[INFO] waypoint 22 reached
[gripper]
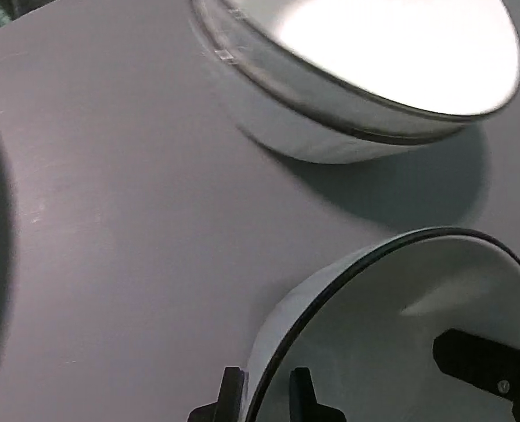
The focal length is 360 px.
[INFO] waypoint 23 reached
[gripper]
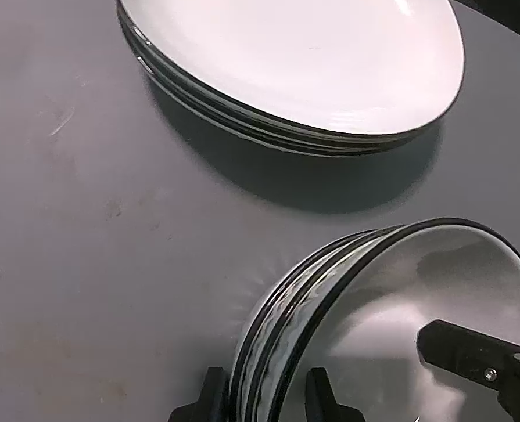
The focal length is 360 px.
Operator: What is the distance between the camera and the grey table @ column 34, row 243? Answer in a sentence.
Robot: In camera coordinates, the grey table @ column 34, row 243 has a depth of 12.9 centimeters.
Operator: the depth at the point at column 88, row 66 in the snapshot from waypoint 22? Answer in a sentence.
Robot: The image puts the point at column 88, row 66 in the snapshot from waypoint 22 at a depth of 16.4 centimeters.
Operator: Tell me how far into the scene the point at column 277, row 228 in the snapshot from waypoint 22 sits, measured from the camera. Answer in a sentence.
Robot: As far as I can tell, the point at column 277, row 228 in the snapshot from waypoint 22 is 16.1 centimeters from the camera.
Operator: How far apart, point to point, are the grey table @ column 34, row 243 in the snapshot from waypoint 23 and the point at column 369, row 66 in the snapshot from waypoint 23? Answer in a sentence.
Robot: The direct distance between the grey table @ column 34, row 243 in the snapshot from waypoint 23 and the point at column 369, row 66 in the snapshot from waypoint 23 works out to 17.2 centimeters.
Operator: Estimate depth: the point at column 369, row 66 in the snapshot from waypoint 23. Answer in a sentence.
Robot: The point at column 369, row 66 in the snapshot from waypoint 23 is at a depth of 16.2 centimeters.
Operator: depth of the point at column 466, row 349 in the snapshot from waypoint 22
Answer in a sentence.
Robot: From where the picture was taken, the point at column 466, row 349 in the snapshot from waypoint 22 is about 10.9 centimeters away.
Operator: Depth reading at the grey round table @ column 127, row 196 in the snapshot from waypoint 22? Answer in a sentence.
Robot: Measured from the camera, the grey round table @ column 127, row 196 in the snapshot from waypoint 22 is 15.3 centimeters away.
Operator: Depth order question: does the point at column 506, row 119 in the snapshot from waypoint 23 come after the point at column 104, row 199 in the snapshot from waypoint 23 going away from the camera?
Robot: Yes
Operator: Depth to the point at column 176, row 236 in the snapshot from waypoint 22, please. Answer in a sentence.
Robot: Measured from the camera, the point at column 176, row 236 in the snapshot from waypoint 22 is 15.3 centimeters away.
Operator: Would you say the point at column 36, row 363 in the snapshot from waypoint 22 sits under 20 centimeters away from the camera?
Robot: Yes
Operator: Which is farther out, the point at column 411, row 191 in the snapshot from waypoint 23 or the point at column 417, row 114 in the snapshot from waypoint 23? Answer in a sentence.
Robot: Comparing the point at column 417, row 114 in the snapshot from waypoint 23 and the point at column 411, row 191 in the snapshot from waypoint 23, the more distant object is the point at column 411, row 191 in the snapshot from waypoint 23.
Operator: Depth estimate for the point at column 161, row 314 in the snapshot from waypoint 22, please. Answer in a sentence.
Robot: Along the camera's viewing axis, the point at column 161, row 314 in the snapshot from waypoint 22 is 14.4 centimeters out.
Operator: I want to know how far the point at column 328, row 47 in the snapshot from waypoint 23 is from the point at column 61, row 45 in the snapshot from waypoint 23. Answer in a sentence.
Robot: The actual distance between the point at column 328, row 47 in the snapshot from waypoint 23 and the point at column 61, row 45 in the snapshot from waypoint 23 is close to 13.0 centimeters.
